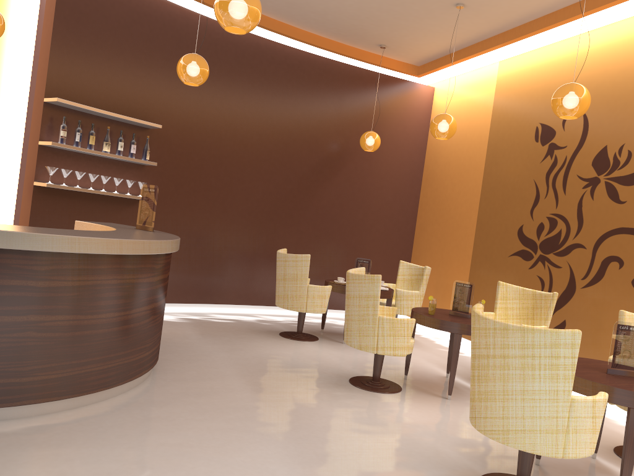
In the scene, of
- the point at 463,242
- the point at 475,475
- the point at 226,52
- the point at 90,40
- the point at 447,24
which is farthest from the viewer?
the point at 463,242

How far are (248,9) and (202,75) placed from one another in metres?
1.82

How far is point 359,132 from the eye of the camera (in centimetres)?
838

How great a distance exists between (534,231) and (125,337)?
4.79 meters

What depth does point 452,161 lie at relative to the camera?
8.16m

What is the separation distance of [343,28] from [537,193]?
10.8 feet

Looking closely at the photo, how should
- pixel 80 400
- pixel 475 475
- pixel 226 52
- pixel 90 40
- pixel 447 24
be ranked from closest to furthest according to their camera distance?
pixel 475 475
pixel 80 400
pixel 90 40
pixel 447 24
pixel 226 52

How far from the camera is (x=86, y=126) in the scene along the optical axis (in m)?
6.08

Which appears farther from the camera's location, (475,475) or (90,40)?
(90,40)

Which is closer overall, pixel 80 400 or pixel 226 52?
pixel 80 400

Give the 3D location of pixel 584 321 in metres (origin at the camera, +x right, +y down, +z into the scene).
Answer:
(2.77, 0.87, 5.69)

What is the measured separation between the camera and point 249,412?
3828mm

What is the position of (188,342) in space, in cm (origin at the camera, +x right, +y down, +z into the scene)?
(-131, 106, 558)

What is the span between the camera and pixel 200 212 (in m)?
7.23

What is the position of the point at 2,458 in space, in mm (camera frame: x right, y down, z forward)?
(-1562, 1094, 2730)

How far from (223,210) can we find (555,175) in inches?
164

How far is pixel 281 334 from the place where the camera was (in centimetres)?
650

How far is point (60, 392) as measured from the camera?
11.0 ft

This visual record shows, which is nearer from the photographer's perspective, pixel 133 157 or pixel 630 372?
pixel 630 372

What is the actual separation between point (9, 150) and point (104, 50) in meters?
1.57

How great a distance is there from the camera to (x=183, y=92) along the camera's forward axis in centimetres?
690

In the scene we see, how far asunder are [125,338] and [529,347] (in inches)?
101

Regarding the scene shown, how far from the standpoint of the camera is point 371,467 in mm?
3197
